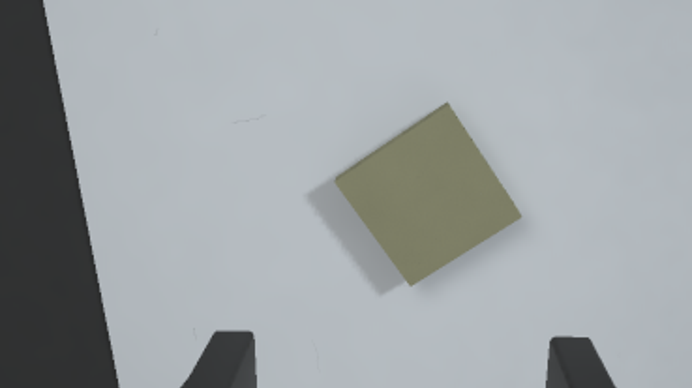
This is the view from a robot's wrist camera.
d(the tile at (428,195), the point at (239,304)): 93 mm
line length the point at (462,23) to the point at (158,317): 173 mm
est. distance the point at (527,250) to the point at (640,96): 73 mm
the point at (640,96) depth (from camera): 281 mm
camera range to the tile at (428,195): 289 mm
depth reading for the point at (180,2): 287 mm
estimated depth of the point at (239,304): 317 mm
